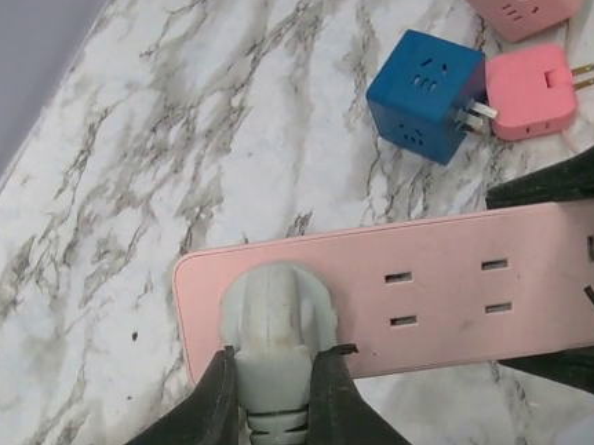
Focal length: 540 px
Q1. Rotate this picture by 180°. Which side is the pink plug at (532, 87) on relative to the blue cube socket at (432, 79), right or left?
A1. left

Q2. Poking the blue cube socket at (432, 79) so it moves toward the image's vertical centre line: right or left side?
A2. right

